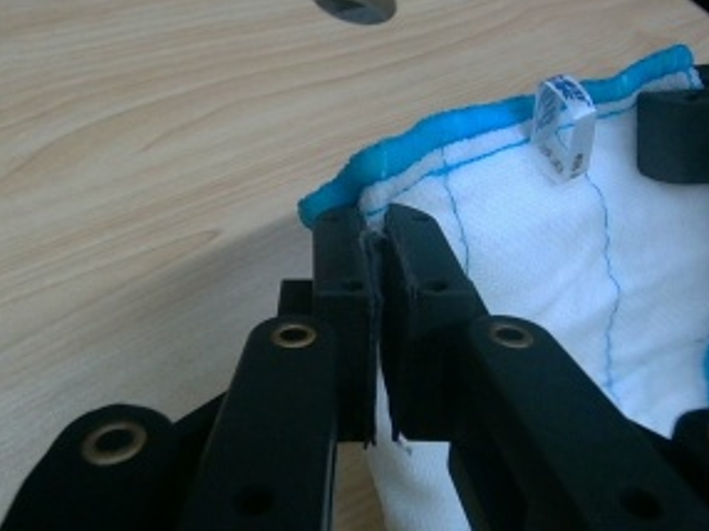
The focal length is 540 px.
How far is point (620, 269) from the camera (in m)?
0.134
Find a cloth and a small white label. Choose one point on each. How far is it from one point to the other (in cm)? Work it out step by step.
Cloth: pixel (611, 254), depth: about 13.2 cm
Small white label: pixel (566, 112), depth: about 10.4 cm
Gap across the image: about 3.7 cm
Depth gap = 13.2 - 10.4 = 2.8 cm
Distance = sqrt(gap across the image^2 + depth gap^2) = sqrt(3.7^2 + 2.8^2) = 4.6 cm
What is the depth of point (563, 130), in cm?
10.7
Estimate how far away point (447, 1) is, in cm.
31.6
